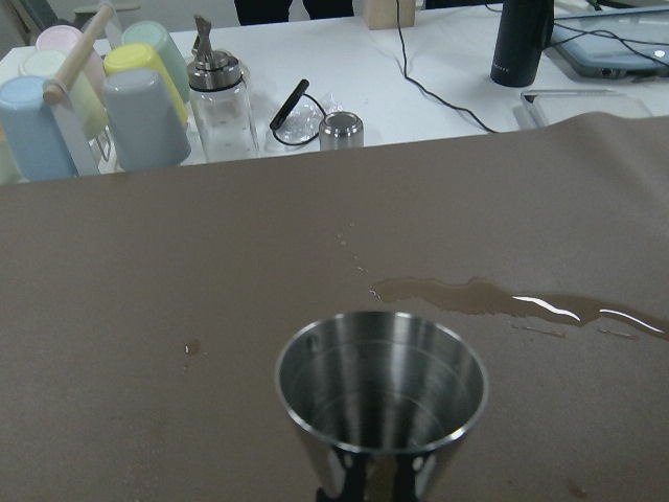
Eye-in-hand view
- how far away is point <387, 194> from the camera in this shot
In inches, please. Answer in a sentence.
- The depth of point <387, 194> is 16.2 inches.
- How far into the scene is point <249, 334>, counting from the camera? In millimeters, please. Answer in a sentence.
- From the lens, point <249, 334> is about 311 millimeters away.
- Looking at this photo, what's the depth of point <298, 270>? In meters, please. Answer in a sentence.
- The z-distance from the camera to point <298, 270> is 0.351 meters.
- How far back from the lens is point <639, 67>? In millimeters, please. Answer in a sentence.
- Looking through the camera, point <639, 67> is about 762 millimeters away.
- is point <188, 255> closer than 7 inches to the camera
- no
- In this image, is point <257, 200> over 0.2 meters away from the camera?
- yes
